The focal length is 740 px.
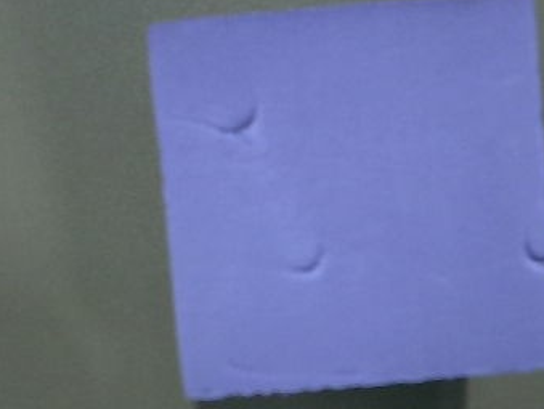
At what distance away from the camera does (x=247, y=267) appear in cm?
11.2

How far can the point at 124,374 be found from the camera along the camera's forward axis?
0.564 feet

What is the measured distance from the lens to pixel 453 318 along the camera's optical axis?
111mm

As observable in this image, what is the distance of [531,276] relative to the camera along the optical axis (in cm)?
11.2

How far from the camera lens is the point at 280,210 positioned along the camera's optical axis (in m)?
0.11

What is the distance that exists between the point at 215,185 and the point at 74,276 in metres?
0.07

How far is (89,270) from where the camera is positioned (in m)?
0.17

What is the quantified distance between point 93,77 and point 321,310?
9.0 centimetres

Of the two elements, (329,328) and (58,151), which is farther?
(58,151)

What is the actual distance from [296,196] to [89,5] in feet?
0.29

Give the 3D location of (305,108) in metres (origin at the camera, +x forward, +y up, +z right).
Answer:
(0.113, 0.014, 0.005)

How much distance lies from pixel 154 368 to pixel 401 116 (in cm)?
9.2

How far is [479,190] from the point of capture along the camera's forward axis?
0.11m

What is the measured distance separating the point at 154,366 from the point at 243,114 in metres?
0.08

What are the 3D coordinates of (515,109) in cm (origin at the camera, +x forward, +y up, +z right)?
(11.3, 1.4, 3.7)

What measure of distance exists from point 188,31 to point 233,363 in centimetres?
5.1

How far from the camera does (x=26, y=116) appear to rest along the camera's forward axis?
6.81 inches

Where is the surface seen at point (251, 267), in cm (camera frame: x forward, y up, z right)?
(11.2, -1.0, -0.3)

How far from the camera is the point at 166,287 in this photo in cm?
17.2

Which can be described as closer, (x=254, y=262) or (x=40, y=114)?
(x=254, y=262)

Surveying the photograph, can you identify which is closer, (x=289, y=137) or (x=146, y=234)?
(x=289, y=137)
